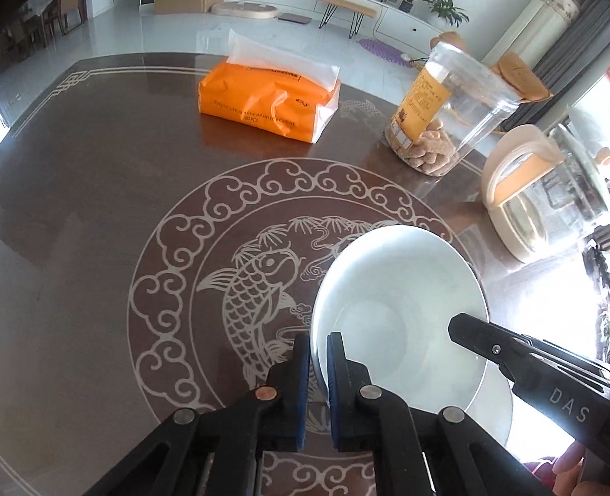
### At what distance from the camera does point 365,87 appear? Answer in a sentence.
Measured from the camera, point 365,87 is 135.4 centimetres away.

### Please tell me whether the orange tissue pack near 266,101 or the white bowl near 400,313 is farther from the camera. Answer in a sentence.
In terms of distance to the camera, between the orange tissue pack near 266,101 and the white bowl near 400,313 the larger belongs to the orange tissue pack.

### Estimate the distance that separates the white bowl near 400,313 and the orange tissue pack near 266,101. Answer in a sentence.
The Euclidean distance from the white bowl near 400,313 to the orange tissue pack near 266,101 measures 23.9 centimetres.

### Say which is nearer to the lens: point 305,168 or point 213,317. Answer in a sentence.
Looking at point 305,168 and point 213,317, what sits nearer the lens is point 213,317.

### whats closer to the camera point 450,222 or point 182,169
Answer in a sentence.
Between point 182,169 and point 450,222, the nearer to the camera turns out to be point 182,169.

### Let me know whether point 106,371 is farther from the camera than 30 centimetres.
No.

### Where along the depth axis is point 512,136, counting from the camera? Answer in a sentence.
From the lens, point 512,136 is about 21.5 centimetres away.

